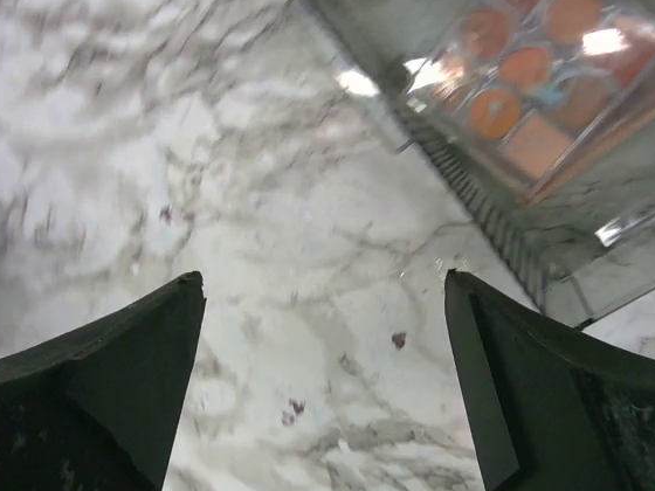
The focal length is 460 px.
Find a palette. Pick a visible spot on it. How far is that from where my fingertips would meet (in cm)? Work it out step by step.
Where the fingertips would meet: pixel (325, 283), depth ≈ 14.9 cm
Palette: pixel (552, 50), depth ≈ 16.4 cm
Forward = object depth - fingertip depth = 16.4 - 14.9 = 1.5 cm
Right of the fingertips ≈ 8.1 cm
Down from the fingertips ≈ -8.2 cm
Straight-line distance = sqrt(forward^2 + right^2 + down^2) = sqrt(1.5^2 + 8.1^2 + (-8.2)^2) = 11.6 cm
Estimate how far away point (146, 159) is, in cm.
26.8
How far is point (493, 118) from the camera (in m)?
0.178
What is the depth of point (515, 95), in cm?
17.3
